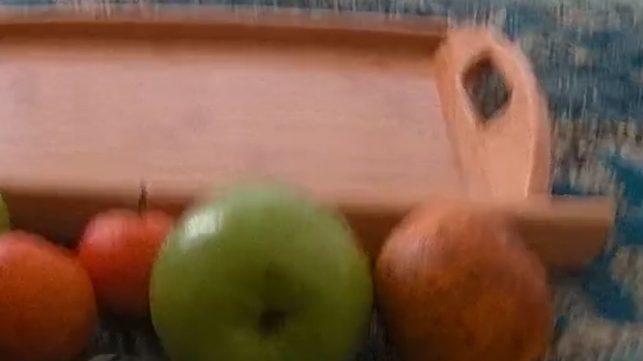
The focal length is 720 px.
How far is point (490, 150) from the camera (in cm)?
28.5
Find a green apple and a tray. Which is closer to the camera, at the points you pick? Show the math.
Green apple: pixel (262, 294), depth ≈ 16.3 cm
Tray: pixel (175, 99), depth ≈ 35.0 cm
Depths: 16.3 < 35.0
Answer: green apple
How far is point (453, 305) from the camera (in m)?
0.168
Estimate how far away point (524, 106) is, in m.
0.289
